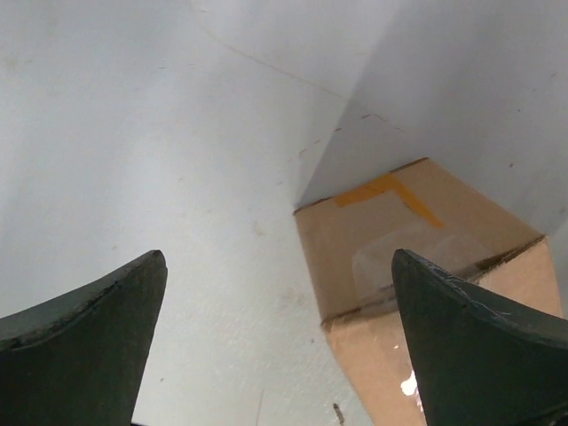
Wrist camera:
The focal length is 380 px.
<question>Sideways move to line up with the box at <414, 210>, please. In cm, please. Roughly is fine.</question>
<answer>7 centimeters to the right to line up with the box at <414, 210>.</answer>
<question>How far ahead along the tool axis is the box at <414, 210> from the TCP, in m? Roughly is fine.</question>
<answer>About 0.05 meters along the axis.</answer>
